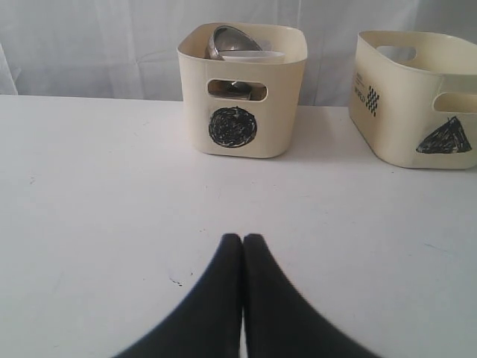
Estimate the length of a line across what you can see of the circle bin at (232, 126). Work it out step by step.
Physical span ≈ 18.2 cm
Edges: (182, 86), (298, 93)
Span in pixels = √((298 - 182)² + (93 - 86)²) = 116 px
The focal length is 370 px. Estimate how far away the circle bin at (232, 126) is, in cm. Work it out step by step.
Depth = focal length · physical span / span in pixels = 370 · 18.2 / 116 = 58.1 cm
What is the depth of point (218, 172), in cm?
55.1
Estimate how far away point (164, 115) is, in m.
0.739
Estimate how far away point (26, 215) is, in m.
0.451
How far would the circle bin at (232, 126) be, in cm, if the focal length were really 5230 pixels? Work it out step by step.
Depth = focal length · physical span / span in pixels = 5230 · 18.2 / 116 = 820.6 cm
